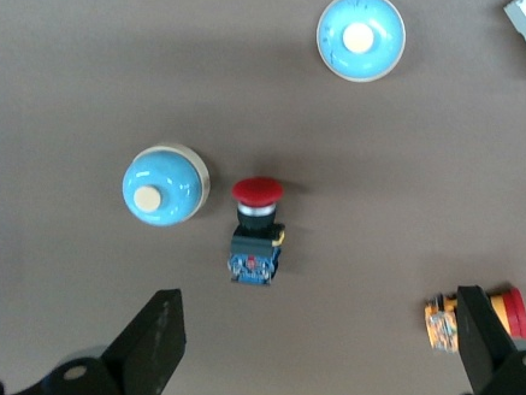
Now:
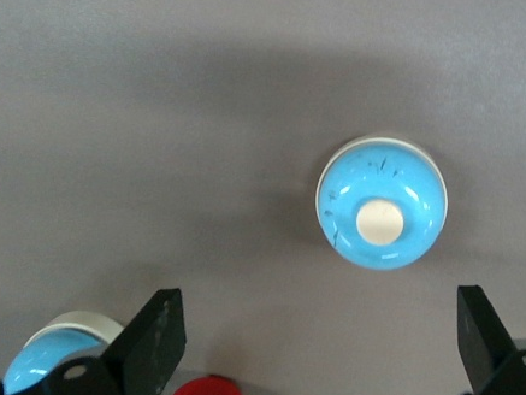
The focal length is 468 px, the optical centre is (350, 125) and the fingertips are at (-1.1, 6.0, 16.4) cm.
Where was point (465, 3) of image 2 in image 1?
out of view
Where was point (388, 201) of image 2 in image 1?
[362, 24]
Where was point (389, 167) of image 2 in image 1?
[361, 4]
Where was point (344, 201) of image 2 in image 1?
[334, 28]
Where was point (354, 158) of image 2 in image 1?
[338, 3]
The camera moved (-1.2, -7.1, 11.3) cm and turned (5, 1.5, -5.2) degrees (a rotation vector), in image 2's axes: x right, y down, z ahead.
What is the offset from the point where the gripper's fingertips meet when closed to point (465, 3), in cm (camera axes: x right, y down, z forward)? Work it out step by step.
Same point in image 1: out of view, so can't triangulate
Depth ≈ 22.2 cm
Right of the camera = (x - centre x) · depth / focal length = (465 - 350) · 22.2 / 468 = 5.5 cm
Down from the camera = (y - centre y) · depth / focal length = (3 - 125) · 22.2 / 468 = -5.8 cm
From the fingertips = (right, down, depth) - fingertips = (5.5, -5.8, 22.2) - (-1.1, 6.0, 16.4) = (6.6, -11.8, 5.8) cm
Is that point where the fingertips would close? no
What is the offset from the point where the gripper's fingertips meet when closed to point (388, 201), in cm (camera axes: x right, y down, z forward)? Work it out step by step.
Same point in image 1: (362, 24)
Lens distortion: small
With the camera's turn undone = (362, 24) rotated by (-5, -1.5, 5.2) degrees = (357, 67)
Shift in y = 67 - 201 = -134 px
Pixels from centre = 67 - 125 = -58 px
Depth = (focal length · move down - pixels from centre · move ahead) / shift = (468 · (-7.1) - (-58) · 11.3) / (-134) = (-3322.8 - (-655.4)) / (-134) = -2667.4 / (-134) = 19.9 cm
Right of the camera = (x - centre x) · depth / focal length = (388 - 350) · 19.9 / 468 = 1.6 cm
Down from the camera = (y - centre y) · depth / focal length = (201 - 125) · 19.9 / 468 = 3.2 cm
From the fingertips = (right, down, depth) - fingertips = (1.6, 3.2, 19.9) - (-1.1, 6.0, 16.4) = (2.7, -2.8, 3.5) cm
Is that point where the fingertips would close? no
